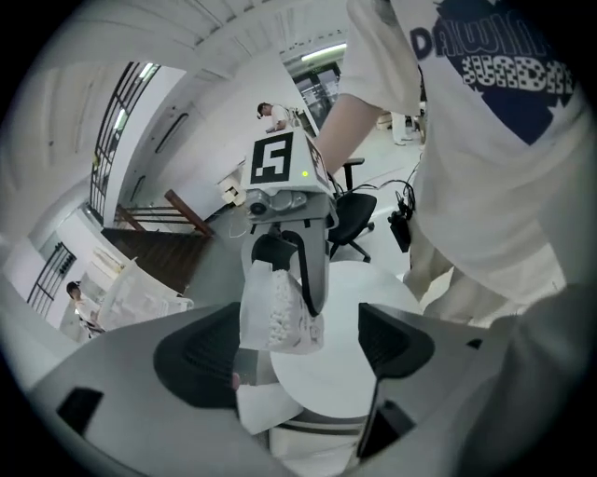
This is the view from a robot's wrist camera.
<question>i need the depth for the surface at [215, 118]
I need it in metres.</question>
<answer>It's about 2.13 metres away.</answer>
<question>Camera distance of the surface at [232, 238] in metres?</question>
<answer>The depth is 2.08 metres.</answer>
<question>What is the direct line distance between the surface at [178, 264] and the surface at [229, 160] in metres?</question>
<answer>Close to 2.43 metres.</answer>
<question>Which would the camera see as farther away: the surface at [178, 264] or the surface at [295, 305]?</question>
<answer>The farther one is the surface at [178, 264].</answer>
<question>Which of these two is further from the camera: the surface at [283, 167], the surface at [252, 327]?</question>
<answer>That's the surface at [283, 167].</answer>
